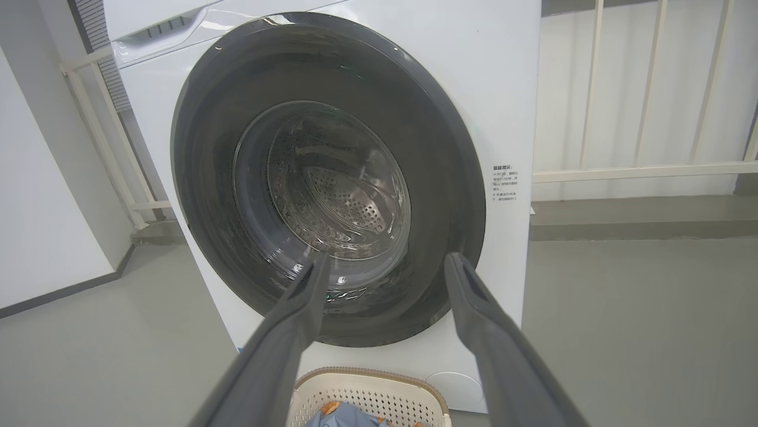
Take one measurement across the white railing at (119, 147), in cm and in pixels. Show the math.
Physical size ~ 71.4 cm
Edges: (85, 57), (144, 211)
Size in pixels = sqrt((144 - 85)**2 + (211 - 57)**2) = 165 px
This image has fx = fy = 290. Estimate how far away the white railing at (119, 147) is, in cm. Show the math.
Depth = focal length * physical size / size in pixels = 290 * 71.4 / 165 = 125.5 cm
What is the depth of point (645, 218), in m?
1.002
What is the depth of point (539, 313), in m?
0.774
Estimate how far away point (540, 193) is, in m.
1.191
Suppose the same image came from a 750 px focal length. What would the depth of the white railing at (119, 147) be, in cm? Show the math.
Depth = focal length * physical size / size in pixels = 750 * 71.4 / 165 = 324.5 cm
